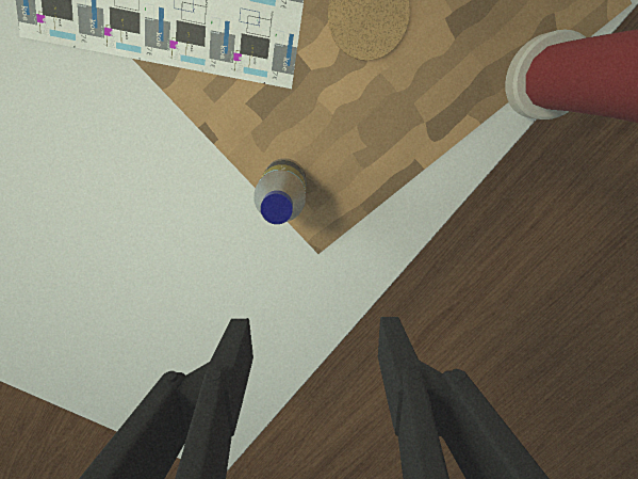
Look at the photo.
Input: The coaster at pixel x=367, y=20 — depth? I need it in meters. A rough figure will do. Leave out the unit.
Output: 0.39
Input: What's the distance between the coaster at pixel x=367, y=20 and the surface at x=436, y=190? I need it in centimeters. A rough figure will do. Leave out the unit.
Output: 21
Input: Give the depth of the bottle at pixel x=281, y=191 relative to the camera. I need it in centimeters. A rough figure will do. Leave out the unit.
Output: 34
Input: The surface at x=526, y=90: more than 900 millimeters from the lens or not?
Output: No.
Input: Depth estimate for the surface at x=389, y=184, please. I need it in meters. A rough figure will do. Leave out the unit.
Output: 0.46
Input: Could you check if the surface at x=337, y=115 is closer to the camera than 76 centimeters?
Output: Yes.
